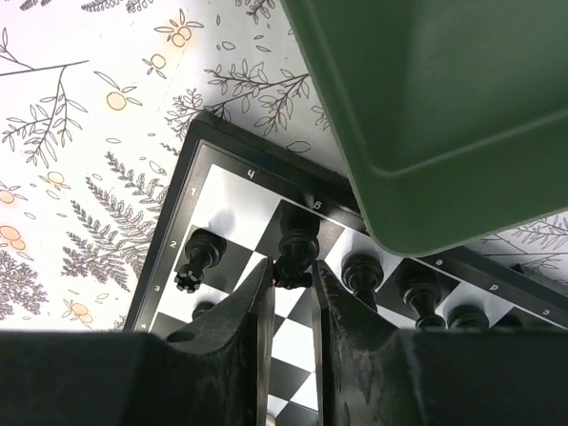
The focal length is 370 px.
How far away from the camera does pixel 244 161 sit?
15.6 cm

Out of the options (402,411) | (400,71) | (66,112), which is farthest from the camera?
(66,112)

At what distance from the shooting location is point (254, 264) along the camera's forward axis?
0.18 metres

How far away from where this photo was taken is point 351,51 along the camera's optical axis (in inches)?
5.77

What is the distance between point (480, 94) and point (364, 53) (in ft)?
0.17

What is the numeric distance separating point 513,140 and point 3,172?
0.787 feet

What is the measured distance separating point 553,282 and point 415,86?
13.0 centimetres

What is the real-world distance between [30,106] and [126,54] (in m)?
0.06

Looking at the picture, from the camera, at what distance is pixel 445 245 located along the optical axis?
117 millimetres

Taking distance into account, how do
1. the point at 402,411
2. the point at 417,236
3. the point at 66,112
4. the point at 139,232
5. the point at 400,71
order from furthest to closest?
the point at 139,232 > the point at 66,112 > the point at 400,71 > the point at 417,236 > the point at 402,411

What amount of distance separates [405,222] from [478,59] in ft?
0.23

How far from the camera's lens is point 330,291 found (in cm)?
10.7

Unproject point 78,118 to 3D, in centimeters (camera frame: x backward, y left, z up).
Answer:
(-17.3, 9.4, 4.3)

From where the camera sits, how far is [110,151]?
7.05 inches

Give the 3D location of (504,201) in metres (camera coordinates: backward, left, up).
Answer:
(-0.124, -0.075, 0.004)

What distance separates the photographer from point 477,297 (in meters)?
0.18

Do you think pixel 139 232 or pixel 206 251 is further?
pixel 139 232

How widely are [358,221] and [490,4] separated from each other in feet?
0.31

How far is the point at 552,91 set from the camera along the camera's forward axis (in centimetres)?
14.5

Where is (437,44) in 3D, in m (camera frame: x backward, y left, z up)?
(-0.142, -0.059, 0.065)

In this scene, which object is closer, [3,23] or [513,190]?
[513,190]

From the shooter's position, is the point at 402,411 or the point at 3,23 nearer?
the point at 402,411

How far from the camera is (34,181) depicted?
19.2cm
